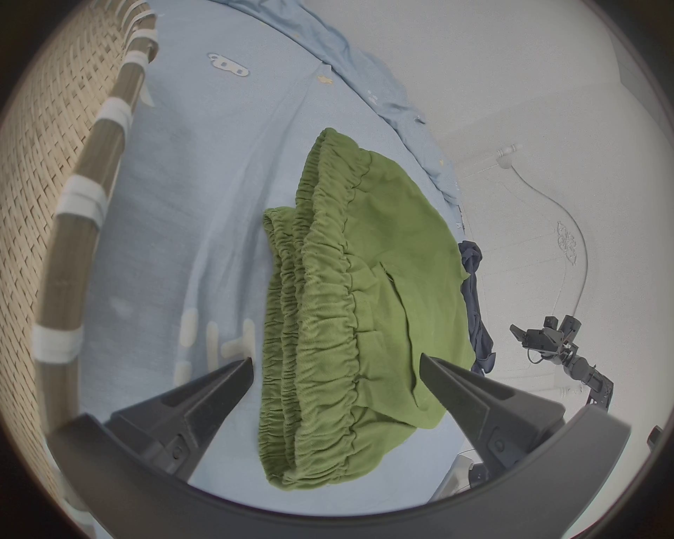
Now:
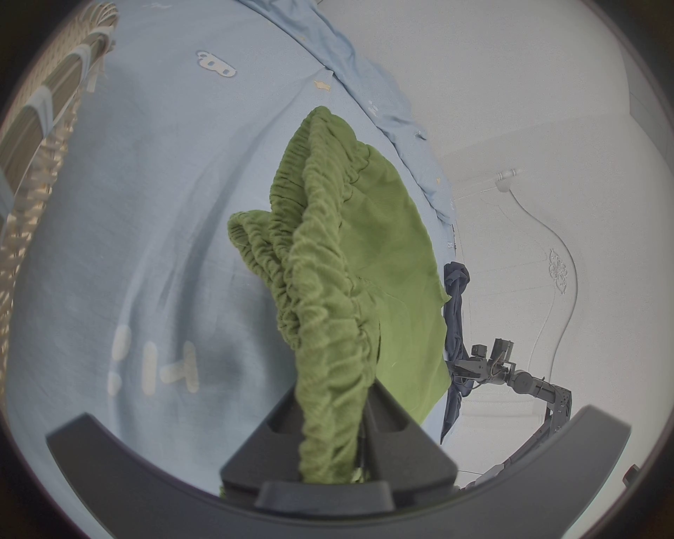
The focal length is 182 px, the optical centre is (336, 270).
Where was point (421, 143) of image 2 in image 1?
[420, 127]
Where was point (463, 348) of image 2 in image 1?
[482, 325]
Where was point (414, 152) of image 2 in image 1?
[416, 136]
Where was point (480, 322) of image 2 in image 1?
[494, 299]
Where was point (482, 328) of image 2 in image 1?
[497, 305]
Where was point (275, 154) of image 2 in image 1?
[300, 147]
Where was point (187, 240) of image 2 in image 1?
[240, 225]
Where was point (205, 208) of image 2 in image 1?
[252, 196]
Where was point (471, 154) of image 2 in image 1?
[470, 133]
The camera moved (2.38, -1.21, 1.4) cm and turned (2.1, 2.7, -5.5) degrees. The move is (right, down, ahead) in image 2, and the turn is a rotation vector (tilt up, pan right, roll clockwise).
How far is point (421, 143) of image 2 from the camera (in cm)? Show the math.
In image 1: (420, 127)
Lens distortion: too large to triangulate
Estimated depth: about 50.2 cm
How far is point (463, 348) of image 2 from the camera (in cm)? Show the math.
In image 1: (482, 325)
Lens distortion: too large to triangulate
Estimated depth: about 54.2 cm
